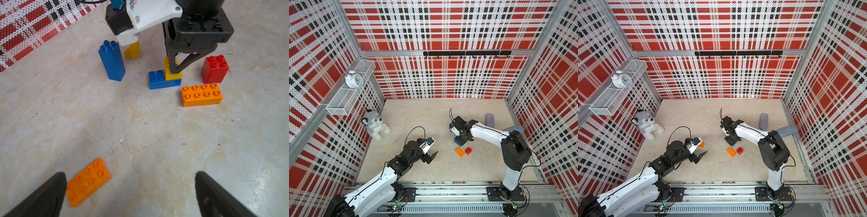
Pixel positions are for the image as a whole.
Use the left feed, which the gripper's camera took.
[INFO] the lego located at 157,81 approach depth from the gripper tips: 198mm
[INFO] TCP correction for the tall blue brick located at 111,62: left 36mm; up 32mm
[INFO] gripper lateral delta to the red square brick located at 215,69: right 155mm
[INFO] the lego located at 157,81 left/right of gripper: right
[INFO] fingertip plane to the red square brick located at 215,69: 179mm
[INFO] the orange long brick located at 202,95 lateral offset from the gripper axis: right 129mm
